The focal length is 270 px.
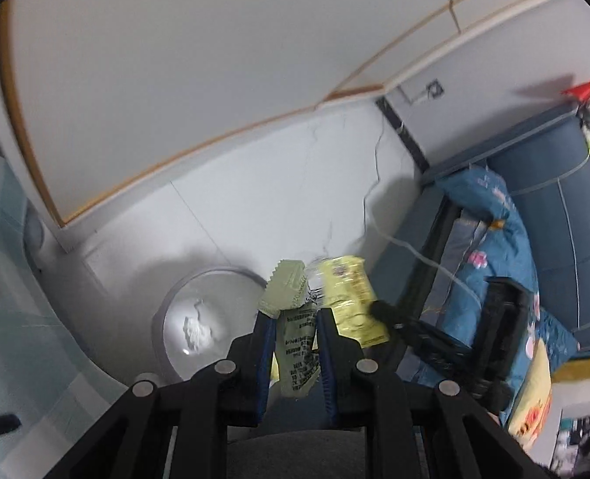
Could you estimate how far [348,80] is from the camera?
706mm

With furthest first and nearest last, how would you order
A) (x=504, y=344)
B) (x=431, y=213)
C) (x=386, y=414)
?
(x=431, y=213), (x=504, y=344), (x=386, y=414)

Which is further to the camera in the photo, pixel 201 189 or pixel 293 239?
pixel 293 239

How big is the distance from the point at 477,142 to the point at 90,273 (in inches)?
65.34

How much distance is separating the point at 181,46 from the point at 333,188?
71.7 centimetres

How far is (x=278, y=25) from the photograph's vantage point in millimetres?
275

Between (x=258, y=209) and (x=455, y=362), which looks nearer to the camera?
(x=455, y=362)

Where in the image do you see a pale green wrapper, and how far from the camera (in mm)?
(290,302), 113 mm

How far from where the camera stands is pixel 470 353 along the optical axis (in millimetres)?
163

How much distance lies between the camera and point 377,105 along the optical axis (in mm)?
1356

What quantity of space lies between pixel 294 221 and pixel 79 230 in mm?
540

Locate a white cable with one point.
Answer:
(406,245)

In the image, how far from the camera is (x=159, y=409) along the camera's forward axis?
0.058 metres

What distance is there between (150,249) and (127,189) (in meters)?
0.144

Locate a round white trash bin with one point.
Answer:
[207,302]

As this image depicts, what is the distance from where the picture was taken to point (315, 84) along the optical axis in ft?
1.968

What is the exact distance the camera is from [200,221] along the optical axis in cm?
58.7

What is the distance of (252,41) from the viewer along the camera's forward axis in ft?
0.926

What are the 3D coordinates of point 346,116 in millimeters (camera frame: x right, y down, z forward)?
(228, -552, 1100)

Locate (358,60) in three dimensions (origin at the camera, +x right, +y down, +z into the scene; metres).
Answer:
(0.166, -0.472, 0.577)
